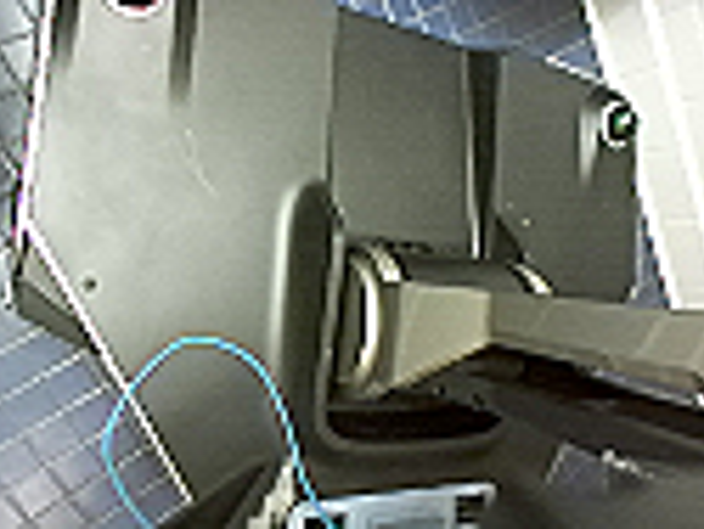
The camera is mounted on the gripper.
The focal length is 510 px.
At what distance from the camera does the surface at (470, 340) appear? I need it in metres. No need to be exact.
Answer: I'd estimate 0.30 metres.
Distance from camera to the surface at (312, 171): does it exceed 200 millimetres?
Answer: yes
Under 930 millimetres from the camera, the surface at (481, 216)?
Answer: yes
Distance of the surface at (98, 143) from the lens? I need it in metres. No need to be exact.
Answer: The depth is 0.37 metres.
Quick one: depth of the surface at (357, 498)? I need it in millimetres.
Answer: The camera is 424 millimetres from the surface at (357, 498).
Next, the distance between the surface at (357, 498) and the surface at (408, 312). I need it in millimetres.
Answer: approx 187 millimetres
